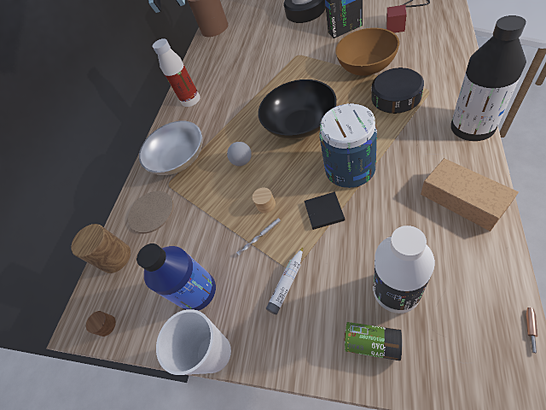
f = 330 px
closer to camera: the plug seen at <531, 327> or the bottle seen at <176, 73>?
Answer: The plug.
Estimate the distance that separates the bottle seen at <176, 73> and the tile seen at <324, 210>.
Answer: Around 419 mm.
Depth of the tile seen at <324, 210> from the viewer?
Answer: Around 497 mm.
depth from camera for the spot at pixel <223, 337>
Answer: Around 403 mm.
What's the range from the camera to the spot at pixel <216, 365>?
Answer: Around 387 mm.
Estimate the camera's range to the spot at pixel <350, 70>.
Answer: Around 622 mm.
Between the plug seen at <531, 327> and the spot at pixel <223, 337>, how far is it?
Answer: Around 348 mm.
